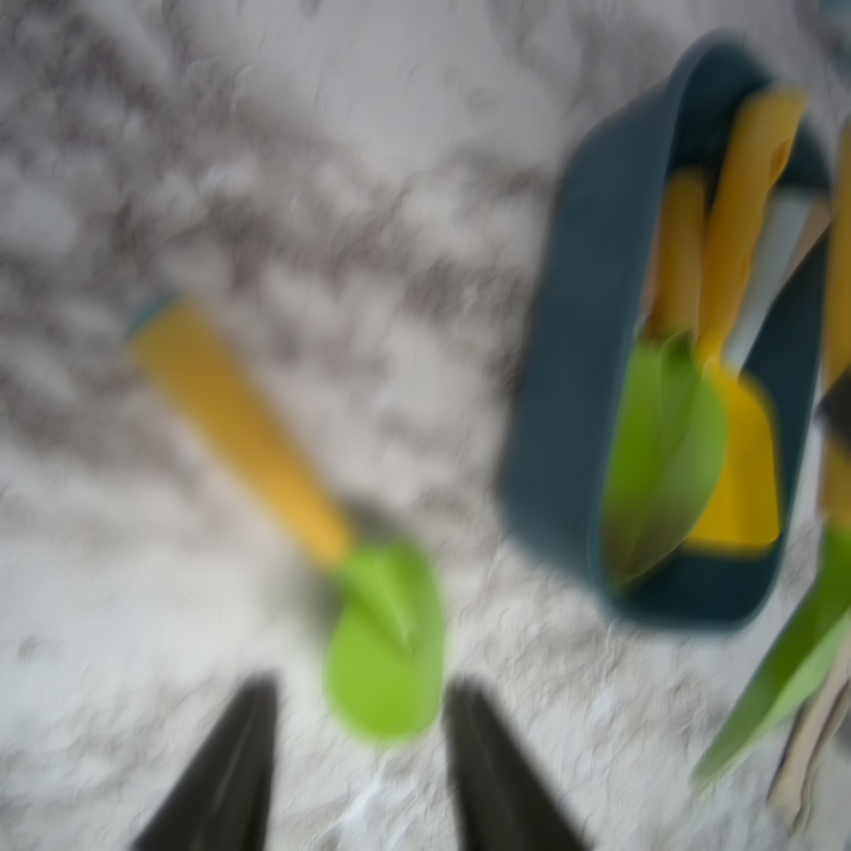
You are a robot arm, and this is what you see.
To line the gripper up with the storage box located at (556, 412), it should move 8.7 cm right and 0.1 cm up.
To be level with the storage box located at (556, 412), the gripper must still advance 12.9 cm.
